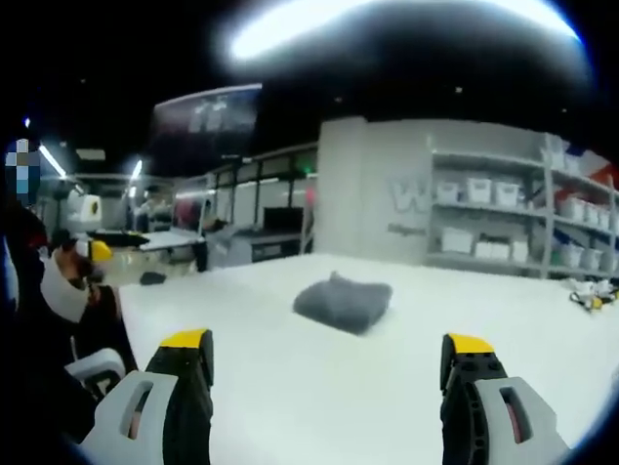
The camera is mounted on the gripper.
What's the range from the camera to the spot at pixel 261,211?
about 4.576 m
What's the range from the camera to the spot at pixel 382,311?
about 0.413 m
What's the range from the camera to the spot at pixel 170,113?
about 0.683 m
